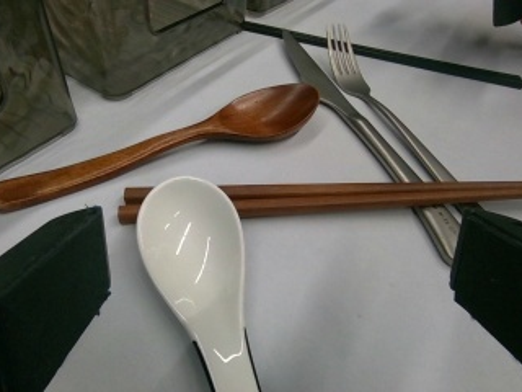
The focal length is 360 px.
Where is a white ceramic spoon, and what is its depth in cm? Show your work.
Position in the image: (191, 252)
Edges: (184, 176), (202, 360)
Span in pixels = sqrt((202 - 184)**2 + (360 - 176)**2) = 185 px
Actual span ~ 7.5 cm
Distance from the camera = focal length * actual span / span in pixels = 360 * 7.5 / 185 = 14.6 cm
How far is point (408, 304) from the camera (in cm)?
15.2
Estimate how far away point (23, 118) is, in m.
0.17
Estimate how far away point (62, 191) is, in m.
0.17
